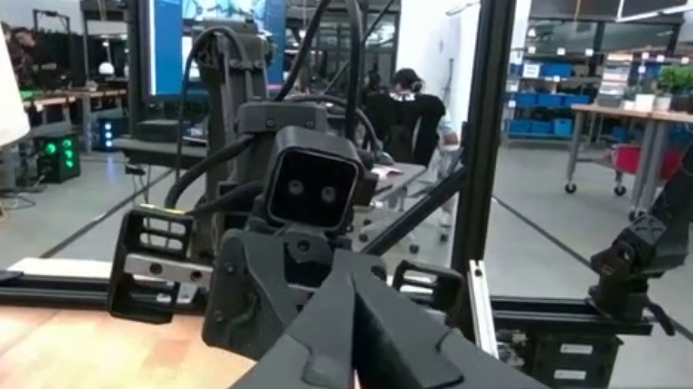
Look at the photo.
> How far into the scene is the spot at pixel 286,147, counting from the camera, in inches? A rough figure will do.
10in
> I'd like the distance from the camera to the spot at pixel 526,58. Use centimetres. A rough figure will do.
615cm
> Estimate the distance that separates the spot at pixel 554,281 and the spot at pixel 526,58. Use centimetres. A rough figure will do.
385cm
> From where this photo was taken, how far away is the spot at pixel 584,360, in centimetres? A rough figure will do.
72cm
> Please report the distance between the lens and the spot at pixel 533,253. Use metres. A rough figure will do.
3.61m
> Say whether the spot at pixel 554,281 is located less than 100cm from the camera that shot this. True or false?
False
